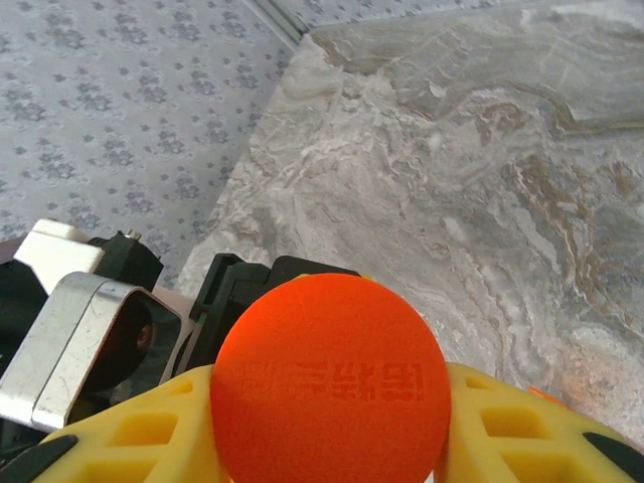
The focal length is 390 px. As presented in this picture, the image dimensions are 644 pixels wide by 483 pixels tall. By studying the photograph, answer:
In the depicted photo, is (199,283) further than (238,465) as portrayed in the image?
Yes

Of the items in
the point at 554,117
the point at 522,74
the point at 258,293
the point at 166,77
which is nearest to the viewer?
the point at 258,293

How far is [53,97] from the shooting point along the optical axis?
1.814 feet

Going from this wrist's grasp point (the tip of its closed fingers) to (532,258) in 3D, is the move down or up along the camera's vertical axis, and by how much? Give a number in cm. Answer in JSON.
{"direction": "up", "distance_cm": 2.2}

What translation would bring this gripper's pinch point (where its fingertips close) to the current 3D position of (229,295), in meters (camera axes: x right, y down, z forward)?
(-0.042, -0.012, 0.077)

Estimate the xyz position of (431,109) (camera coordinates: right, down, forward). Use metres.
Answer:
(0.126, -0.155, 0.456)

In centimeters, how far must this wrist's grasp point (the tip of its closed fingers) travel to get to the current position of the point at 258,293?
7.8

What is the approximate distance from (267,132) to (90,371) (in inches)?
23.97

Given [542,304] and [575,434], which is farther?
[542,304]

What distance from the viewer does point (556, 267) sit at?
12.45 inches

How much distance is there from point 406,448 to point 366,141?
0.465m

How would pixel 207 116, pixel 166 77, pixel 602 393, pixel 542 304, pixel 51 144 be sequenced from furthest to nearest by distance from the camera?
1. pixel 207 116
2. pixel 166 77
3. pixel 51 144
4. pixel 542 304
5. pixel 602 393

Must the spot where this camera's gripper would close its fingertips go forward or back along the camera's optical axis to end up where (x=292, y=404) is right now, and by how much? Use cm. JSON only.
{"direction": "back", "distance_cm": 1.7}

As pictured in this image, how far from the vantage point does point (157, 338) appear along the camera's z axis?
0.132 metres

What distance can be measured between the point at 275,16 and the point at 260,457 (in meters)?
0.775

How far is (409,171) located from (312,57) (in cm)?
33.3

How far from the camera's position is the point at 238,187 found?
66.3 cm

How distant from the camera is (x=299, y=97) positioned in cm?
64.1

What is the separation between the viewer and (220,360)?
0.080 metres

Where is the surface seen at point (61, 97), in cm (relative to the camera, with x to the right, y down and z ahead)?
(-37.6, -20.8, 55.9)

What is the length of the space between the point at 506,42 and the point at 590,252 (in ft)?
0.828

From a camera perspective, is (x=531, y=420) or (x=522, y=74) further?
(x=522, y=74)

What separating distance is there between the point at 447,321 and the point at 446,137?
0.201m

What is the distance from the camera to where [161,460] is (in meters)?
0.062

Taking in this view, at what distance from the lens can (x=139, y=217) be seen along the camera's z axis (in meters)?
0.679

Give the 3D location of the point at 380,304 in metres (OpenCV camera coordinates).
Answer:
(0.012, 0.013, 0.082)

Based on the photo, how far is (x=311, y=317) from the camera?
0.082 metres
